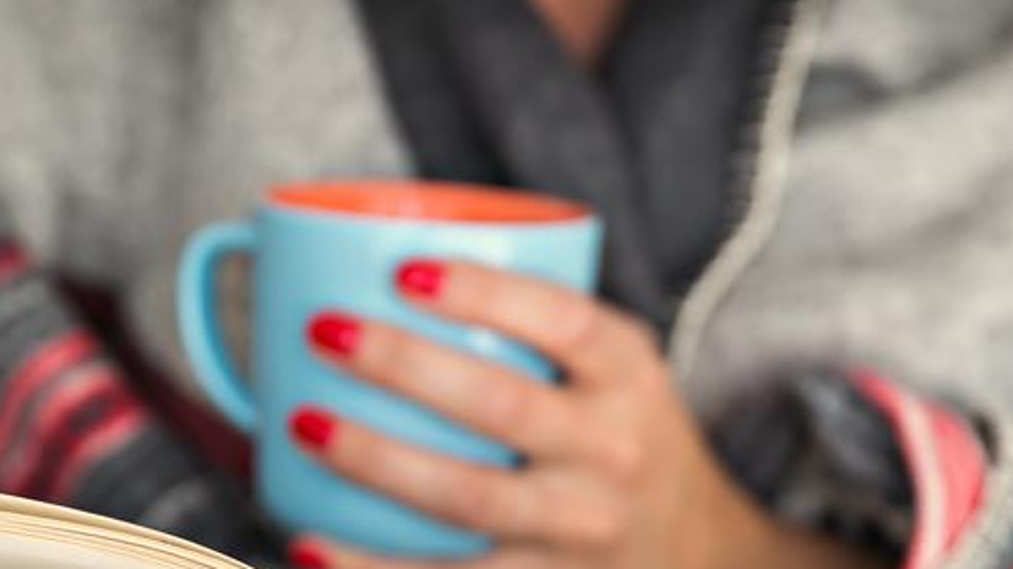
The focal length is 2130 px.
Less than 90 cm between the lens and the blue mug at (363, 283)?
yes
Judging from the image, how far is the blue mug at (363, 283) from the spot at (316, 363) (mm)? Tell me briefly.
As the crow flies, the blue mug at (363, 283) to the spot at (316, 363) is 28 mm.
